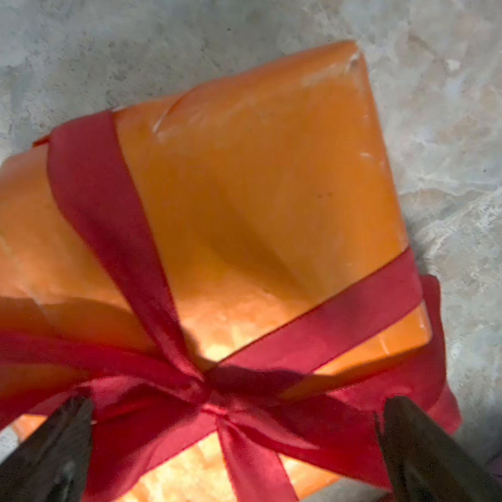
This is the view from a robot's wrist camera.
<question>Tell me the along-axis distance from the gripper's tips to the orange paper-wrapped box @ [260, 200].</question>
<answer>0.026 meters</answer>
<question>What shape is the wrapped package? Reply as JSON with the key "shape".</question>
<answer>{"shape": "rectangular box"}</answer>
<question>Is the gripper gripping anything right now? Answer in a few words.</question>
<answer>Nothing clearly gripped; fingers are apart</answer>
<question>Find the gripper displacement, left-right and up-down in the camera view, that aligns it with the red satin bow @ [178, 381].</question>
<answer>0.016 meters left, 0.005 meters up</answer>
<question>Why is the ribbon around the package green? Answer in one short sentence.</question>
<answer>The ribbon is actually red, not green.</answer>
<question>how far left or right do the fingers have to go to be in line with the orange paper-wrapped box @ [260, 200]</question>
<answer>0.007 meters right</answer>
